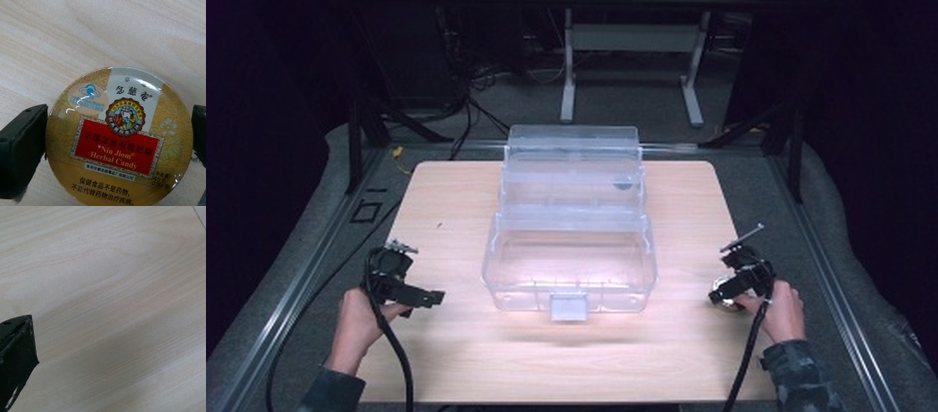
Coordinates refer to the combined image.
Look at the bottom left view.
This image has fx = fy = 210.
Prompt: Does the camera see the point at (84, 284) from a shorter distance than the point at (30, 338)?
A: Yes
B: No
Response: B: No

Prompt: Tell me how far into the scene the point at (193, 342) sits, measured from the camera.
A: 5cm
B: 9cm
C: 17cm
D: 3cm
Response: C: 17cm

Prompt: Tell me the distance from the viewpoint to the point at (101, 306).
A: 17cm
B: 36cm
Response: A: 17cm

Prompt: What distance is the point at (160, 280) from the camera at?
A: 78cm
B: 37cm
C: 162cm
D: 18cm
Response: D: 18cm

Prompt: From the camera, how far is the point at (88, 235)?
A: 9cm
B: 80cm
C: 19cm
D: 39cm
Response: C: 19cm

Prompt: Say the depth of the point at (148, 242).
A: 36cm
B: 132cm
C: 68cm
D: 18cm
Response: D: 18cm

